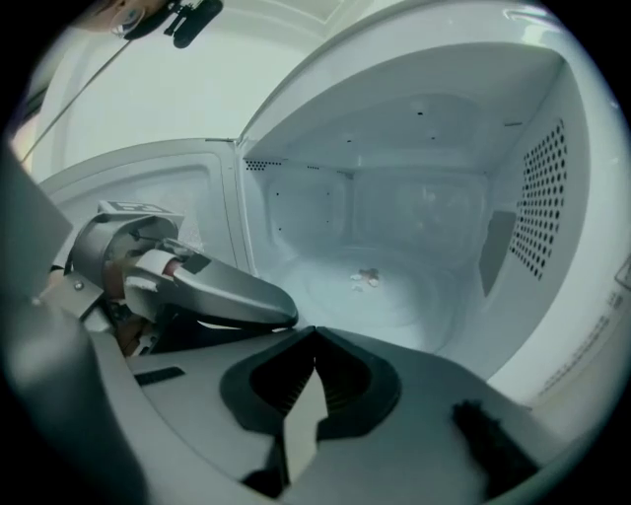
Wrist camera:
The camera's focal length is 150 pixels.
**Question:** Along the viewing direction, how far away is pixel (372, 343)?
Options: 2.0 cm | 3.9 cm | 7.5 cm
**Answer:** 7.5 cm

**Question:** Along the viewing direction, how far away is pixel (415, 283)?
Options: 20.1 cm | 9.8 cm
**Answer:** 20.1 cm

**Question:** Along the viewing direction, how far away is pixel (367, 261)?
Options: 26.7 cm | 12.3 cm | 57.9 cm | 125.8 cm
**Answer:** 26.7 cm

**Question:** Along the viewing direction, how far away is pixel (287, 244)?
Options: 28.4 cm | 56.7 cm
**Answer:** 28.4 cm

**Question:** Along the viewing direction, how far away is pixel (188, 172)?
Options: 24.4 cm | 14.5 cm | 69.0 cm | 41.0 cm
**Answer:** 14.5 cm

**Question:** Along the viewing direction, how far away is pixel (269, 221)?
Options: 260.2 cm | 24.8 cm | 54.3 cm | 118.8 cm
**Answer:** 24.8 cm

